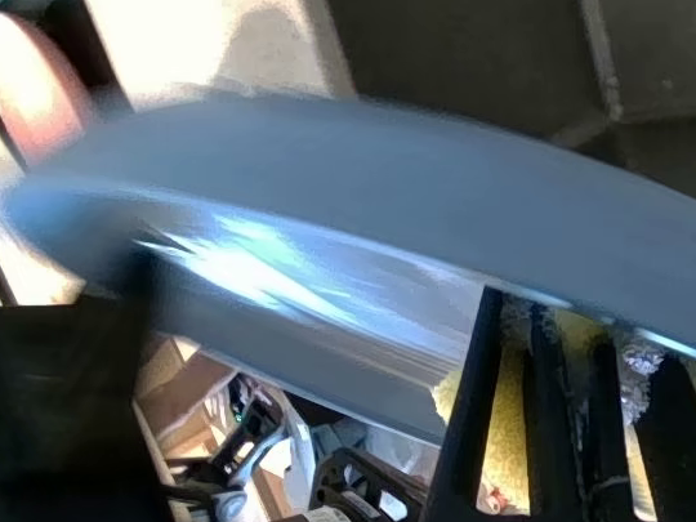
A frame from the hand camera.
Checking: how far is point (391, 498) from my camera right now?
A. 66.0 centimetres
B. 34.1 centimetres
A
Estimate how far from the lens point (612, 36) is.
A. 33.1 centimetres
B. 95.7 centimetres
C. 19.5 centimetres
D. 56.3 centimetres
D
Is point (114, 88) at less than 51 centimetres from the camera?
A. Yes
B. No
B
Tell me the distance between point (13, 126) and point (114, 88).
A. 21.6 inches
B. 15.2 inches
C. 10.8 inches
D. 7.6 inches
D
